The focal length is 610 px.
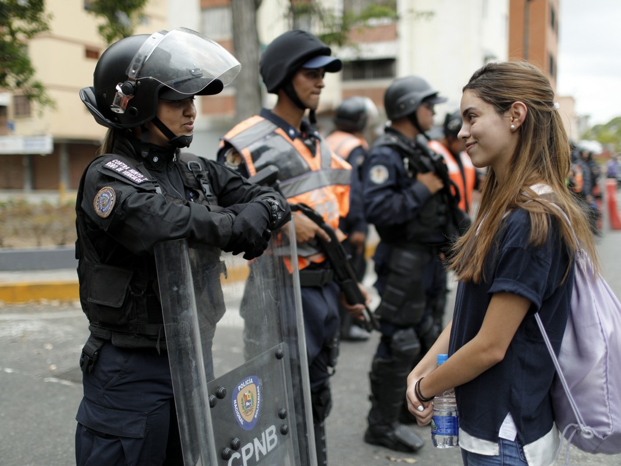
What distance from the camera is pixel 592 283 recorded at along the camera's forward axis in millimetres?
1641

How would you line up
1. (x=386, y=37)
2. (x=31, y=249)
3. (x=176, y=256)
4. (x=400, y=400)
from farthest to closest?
1. (x=386, y=37)
2. (x=31, y=249)
3. (x=400, y=400)
4. (x=176, y=256)

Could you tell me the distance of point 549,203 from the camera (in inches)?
61.4

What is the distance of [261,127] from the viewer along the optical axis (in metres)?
2.92

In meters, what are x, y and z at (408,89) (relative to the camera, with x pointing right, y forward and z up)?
(0.62, 3.86, 0.91)

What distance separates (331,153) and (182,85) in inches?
53.3

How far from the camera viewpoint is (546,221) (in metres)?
1.51

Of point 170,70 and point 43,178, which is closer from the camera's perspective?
point 170,70

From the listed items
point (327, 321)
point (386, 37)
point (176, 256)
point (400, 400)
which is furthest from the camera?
point (386, 37)

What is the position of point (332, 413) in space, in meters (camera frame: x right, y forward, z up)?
(0.15, 4.03, -1.19)

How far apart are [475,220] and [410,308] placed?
175 cm

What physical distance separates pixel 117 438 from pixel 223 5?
2176 cm

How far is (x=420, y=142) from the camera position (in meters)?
3.69

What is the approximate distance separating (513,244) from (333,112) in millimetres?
20730

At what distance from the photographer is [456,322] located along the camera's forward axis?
1.76 m

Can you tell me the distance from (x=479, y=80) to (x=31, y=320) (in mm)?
5213

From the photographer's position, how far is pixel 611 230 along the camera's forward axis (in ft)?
47.0

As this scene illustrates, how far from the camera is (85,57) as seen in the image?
24.0 m

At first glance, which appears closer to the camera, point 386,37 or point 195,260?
point 195,260

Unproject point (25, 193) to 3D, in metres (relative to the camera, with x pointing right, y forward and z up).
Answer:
(-10.91, 23.37, 1.53)

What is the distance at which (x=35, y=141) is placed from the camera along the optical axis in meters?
22.8

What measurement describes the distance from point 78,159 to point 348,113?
21.8 meters

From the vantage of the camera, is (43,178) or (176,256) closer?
(176,256)
